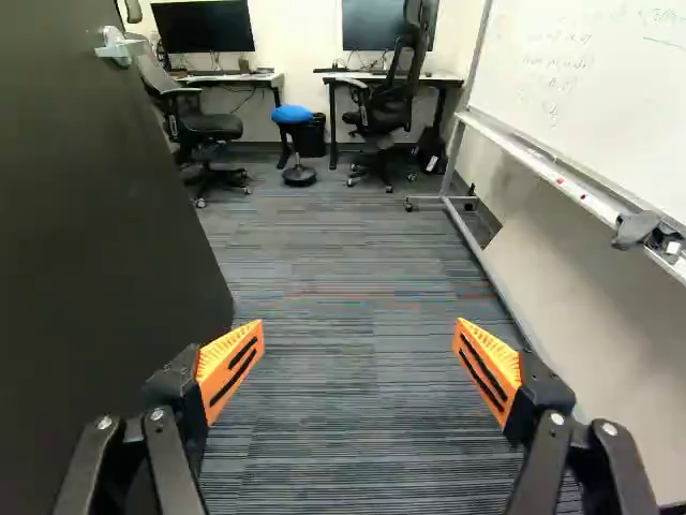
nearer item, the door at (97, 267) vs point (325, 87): the door at (97, 267)
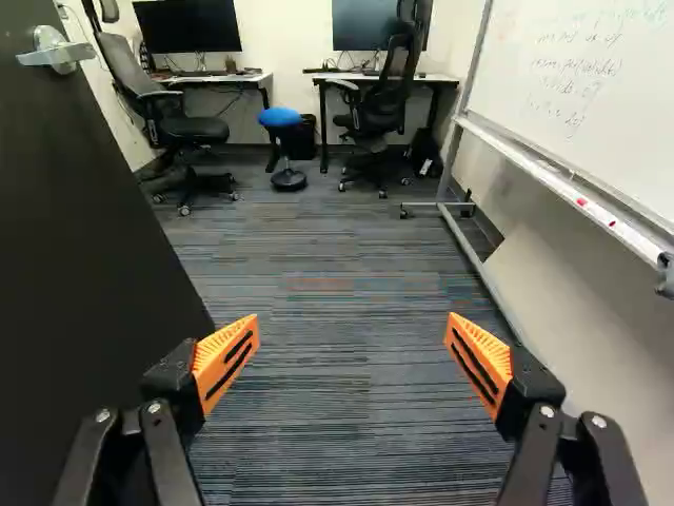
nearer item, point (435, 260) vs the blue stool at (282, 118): point (435, 260)
